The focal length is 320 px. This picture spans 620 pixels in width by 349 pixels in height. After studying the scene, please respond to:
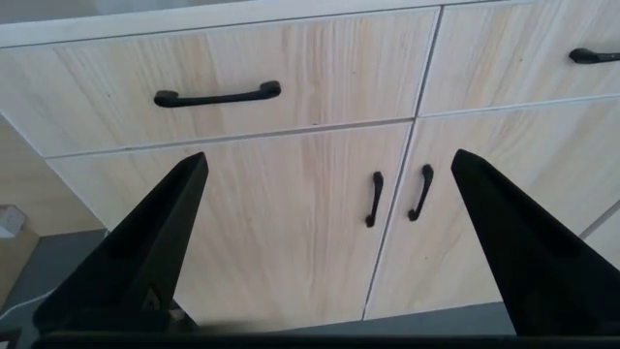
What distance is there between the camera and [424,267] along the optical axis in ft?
2.433

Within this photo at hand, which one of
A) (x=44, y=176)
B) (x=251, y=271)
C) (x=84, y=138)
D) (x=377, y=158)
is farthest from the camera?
(x=44, y=176)

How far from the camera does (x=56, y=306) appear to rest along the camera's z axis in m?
0.063

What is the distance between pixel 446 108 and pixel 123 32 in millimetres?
362

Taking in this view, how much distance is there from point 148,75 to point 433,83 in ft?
1.021

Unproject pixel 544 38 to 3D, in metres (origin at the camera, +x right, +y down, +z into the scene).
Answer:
(0.258, -0.147, 0.340)

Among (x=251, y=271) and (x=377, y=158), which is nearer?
(x=377, y=158)

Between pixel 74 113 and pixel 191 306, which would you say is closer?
pixel 74 113

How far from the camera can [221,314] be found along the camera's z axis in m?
0.825

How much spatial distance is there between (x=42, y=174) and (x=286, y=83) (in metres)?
1.190

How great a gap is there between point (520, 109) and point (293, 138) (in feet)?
0.987

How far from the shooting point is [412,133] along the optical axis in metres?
0.422

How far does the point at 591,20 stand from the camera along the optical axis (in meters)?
0.330

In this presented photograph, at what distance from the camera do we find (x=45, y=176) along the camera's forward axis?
111.6 centimetres

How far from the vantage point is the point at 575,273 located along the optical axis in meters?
0.072

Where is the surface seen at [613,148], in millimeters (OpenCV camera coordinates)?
(483, -40, 493)

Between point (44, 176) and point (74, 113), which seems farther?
point (44, 176)

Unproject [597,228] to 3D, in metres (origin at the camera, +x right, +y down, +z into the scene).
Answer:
(0.644, 0.121, 0.694)

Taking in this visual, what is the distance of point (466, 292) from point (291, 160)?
76.5 centimetres

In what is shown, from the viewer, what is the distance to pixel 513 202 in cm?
9.4

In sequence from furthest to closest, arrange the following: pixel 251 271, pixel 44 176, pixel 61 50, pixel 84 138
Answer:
pixel 44 176
pixel 251 271
pixel 84 138
pixel 61 50

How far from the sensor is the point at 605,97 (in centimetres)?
41.0

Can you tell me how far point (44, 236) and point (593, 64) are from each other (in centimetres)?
183.3
